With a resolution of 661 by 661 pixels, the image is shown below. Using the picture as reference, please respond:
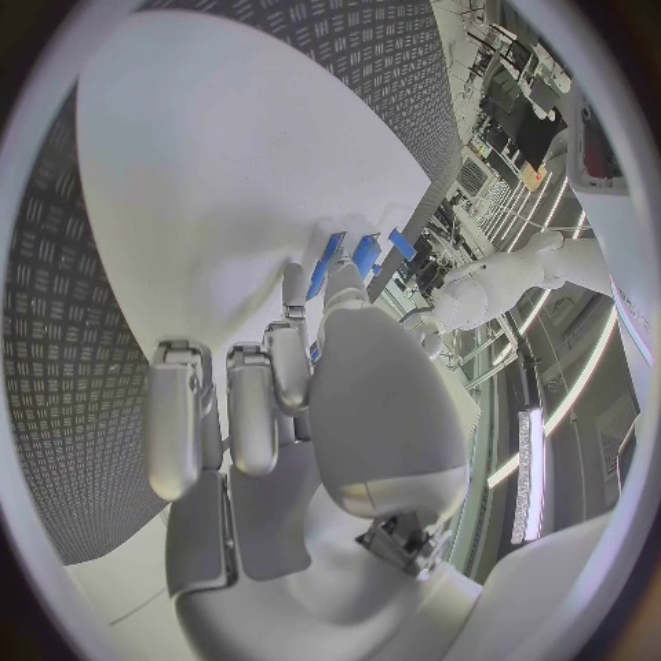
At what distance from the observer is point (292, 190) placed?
8.1cm

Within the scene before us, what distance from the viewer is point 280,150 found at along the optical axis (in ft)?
0.201

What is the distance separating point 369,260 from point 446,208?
0.705 meters

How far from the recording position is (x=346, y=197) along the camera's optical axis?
0.382 ft

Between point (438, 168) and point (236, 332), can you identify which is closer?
point (236, 332)

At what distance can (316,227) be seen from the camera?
11.6 centimetres

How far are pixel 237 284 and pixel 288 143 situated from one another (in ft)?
0.207

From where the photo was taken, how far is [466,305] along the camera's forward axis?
0.332 m

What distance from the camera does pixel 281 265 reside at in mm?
115

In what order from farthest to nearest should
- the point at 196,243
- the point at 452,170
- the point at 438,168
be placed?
the point at 452,170
the point at 438,168
the point at 196,243

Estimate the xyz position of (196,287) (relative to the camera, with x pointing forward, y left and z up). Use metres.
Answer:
(0.073, 0.060, 0.016)

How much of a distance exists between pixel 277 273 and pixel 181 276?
6.3 centimetres

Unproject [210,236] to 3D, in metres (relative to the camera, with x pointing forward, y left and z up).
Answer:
(0.064, 0.047, 0.031)

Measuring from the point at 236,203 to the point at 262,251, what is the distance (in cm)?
3.1

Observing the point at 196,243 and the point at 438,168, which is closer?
the point at 196,243

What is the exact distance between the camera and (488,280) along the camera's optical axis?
1.028ft

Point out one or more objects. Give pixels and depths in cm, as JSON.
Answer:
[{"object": "white board", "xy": [234, 181], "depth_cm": 5.7}]

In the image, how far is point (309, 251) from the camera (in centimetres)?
12.6
